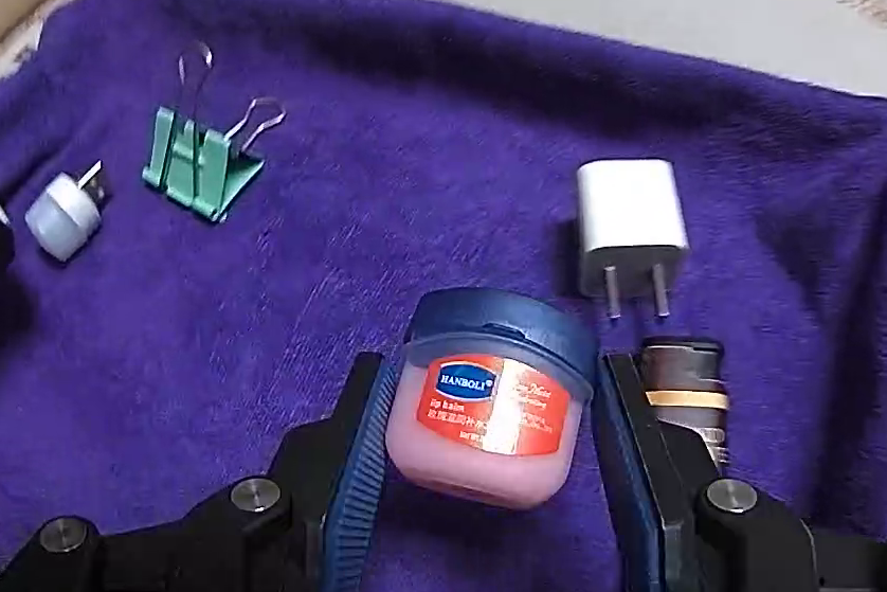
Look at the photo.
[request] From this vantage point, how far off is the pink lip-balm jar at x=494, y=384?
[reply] 10.7 centimeters
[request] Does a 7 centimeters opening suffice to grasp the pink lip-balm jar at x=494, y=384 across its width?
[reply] yep
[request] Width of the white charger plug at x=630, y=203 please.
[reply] 2.7 centimeters
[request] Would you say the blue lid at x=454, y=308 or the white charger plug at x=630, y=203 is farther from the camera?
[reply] the white charger plug
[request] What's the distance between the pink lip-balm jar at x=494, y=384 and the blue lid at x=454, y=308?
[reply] 1.6 centimeters
